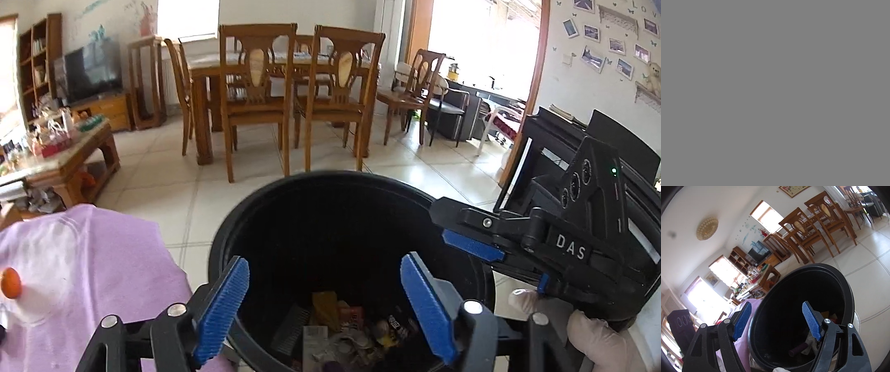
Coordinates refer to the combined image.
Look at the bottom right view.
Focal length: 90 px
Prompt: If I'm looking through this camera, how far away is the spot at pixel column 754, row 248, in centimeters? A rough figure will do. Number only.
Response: 367

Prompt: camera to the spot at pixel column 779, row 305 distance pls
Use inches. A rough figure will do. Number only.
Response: 13

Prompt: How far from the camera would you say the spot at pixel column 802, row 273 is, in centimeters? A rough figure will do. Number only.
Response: 27

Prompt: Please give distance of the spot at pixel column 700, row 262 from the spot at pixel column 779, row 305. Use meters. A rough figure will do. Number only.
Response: 4.62

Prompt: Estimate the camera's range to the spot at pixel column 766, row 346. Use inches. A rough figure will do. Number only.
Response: 8

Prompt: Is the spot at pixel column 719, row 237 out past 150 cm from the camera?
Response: Yep.

